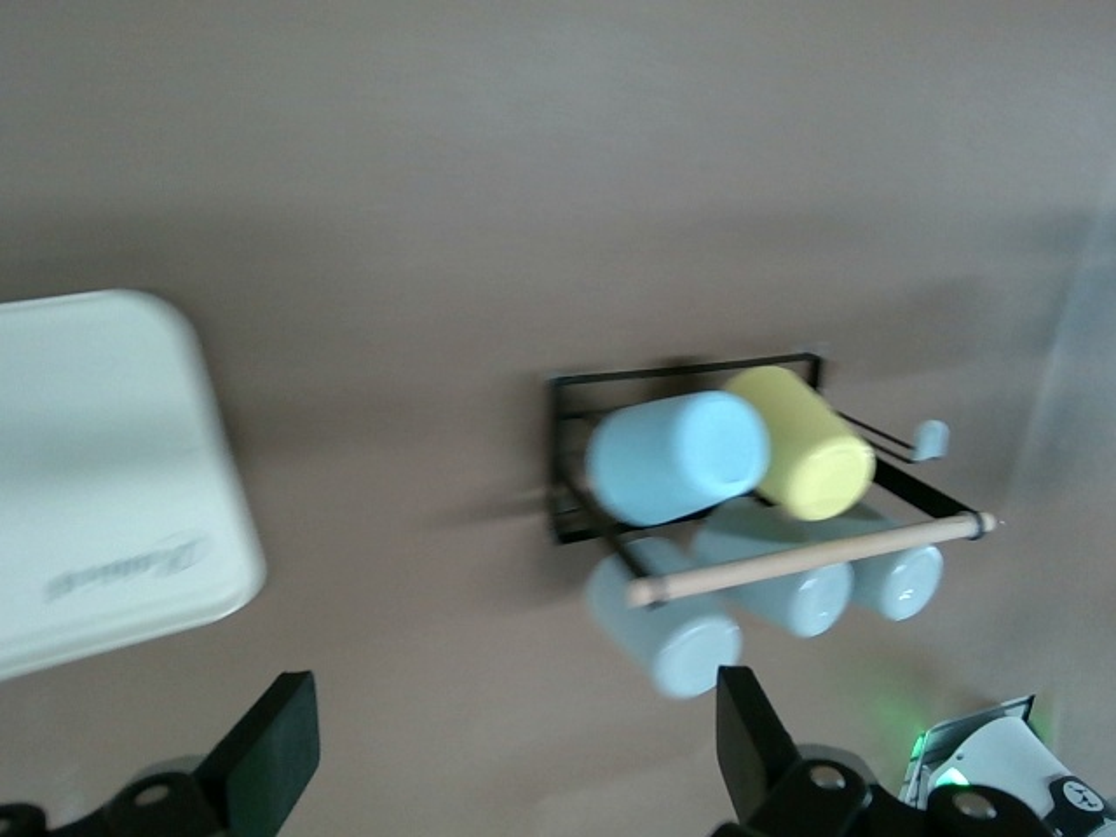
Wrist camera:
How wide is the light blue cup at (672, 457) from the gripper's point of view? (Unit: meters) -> 0.064
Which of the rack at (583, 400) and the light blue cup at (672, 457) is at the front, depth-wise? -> light blue cup
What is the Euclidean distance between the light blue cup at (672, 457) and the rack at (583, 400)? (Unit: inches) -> 6.0
